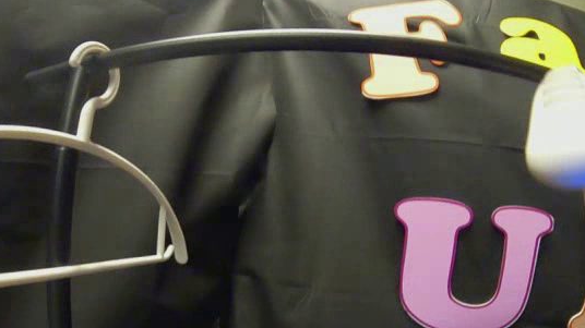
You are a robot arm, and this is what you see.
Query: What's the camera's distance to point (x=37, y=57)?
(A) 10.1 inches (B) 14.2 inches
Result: (B)
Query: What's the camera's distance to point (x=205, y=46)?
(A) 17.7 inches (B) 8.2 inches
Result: (B)
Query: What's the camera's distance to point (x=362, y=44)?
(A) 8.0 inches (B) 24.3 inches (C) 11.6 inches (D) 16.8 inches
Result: (A)
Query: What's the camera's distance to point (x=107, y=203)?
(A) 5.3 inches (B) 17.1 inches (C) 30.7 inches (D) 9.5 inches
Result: (B)
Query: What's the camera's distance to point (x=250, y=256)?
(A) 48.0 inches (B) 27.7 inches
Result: (B)
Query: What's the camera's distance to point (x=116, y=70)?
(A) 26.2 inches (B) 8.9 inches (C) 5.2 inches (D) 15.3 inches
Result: (B)
